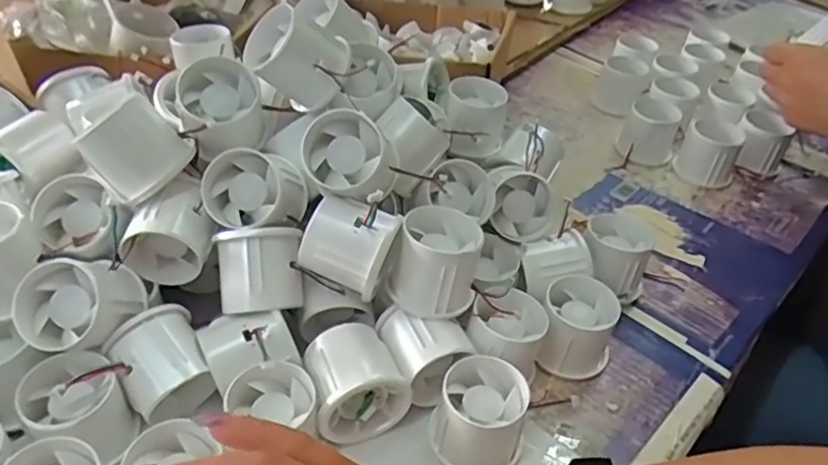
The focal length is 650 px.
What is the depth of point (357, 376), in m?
0.38
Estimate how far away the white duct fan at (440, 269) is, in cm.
41.7
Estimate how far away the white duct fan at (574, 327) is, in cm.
45.2
